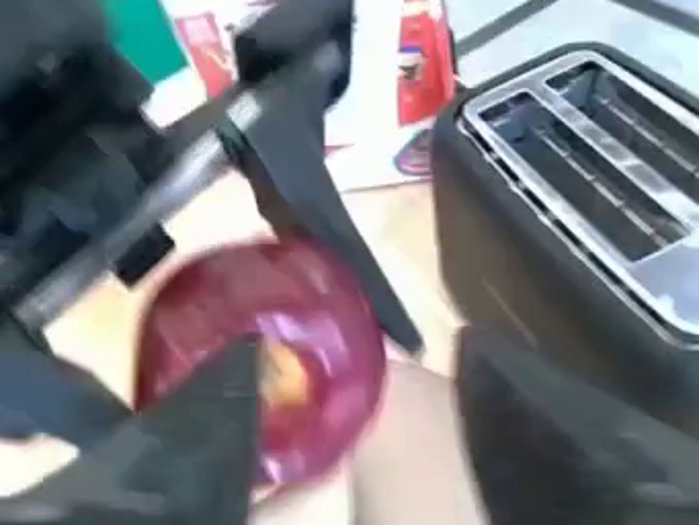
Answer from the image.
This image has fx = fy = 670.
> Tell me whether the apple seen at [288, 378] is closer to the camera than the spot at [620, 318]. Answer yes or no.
yes
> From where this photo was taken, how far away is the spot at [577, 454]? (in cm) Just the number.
7.0
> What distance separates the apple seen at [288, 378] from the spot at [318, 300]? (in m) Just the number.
0.019
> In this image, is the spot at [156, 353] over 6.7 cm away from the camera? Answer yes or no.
yes
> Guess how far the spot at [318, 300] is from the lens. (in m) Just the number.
0.157
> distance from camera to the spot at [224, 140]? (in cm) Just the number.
17.9
